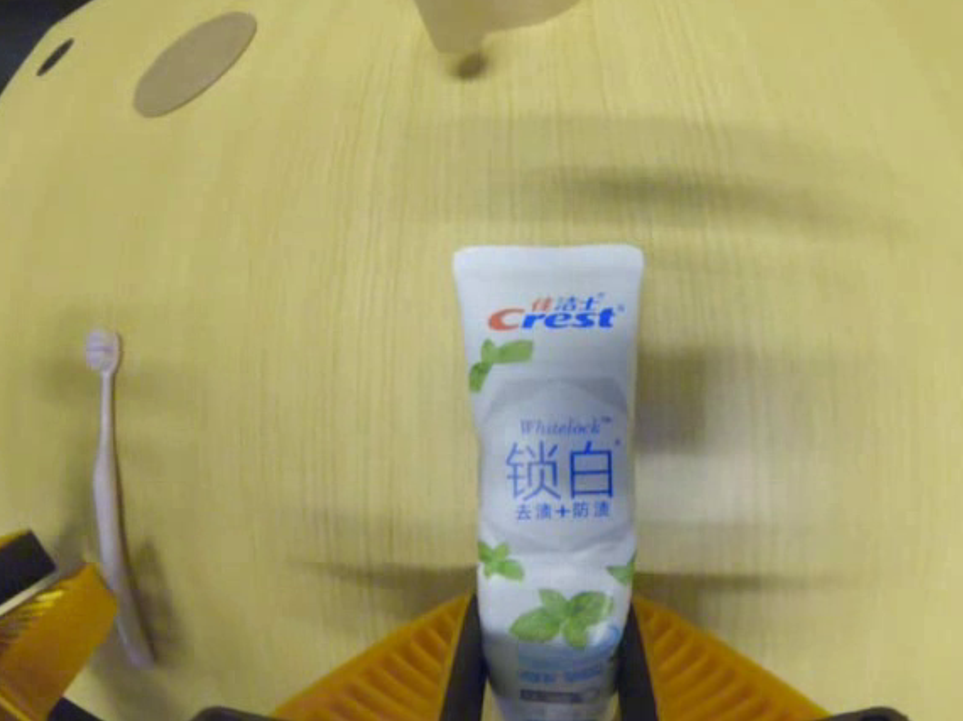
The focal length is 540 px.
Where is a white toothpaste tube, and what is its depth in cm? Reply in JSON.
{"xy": [553, 478], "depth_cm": 11.2}
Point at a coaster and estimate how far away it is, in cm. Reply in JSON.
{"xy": [195, 63], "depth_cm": 23.0}
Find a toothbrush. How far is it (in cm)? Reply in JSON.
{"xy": [107, 500], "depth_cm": 17.3}
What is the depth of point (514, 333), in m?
0.118
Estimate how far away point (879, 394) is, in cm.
15.9
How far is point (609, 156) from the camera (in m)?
0.184
